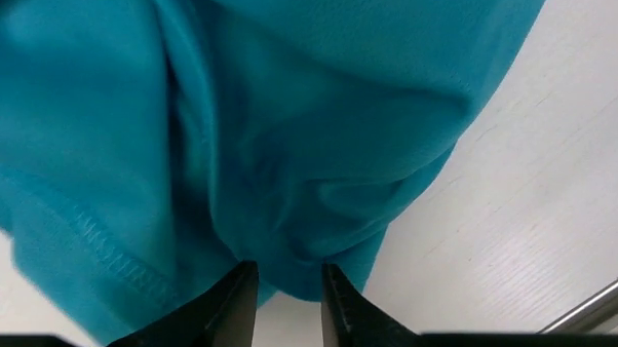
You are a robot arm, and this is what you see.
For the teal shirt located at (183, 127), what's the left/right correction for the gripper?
Should be 2.9cm left.
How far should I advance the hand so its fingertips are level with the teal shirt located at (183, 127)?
Close to 1.5cm.
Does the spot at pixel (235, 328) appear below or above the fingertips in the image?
The spot at pixel (235, 328) appears below the fingertips in the image.
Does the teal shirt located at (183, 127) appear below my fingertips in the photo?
No.
